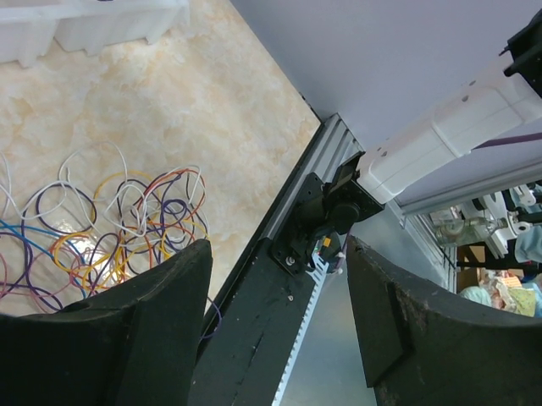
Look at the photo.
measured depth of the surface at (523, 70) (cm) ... 27.1
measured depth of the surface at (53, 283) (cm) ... 28.6
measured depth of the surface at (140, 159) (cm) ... 37.9
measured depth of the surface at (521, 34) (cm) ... 29.9
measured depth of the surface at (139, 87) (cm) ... 40.7
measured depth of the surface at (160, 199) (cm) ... 38.2
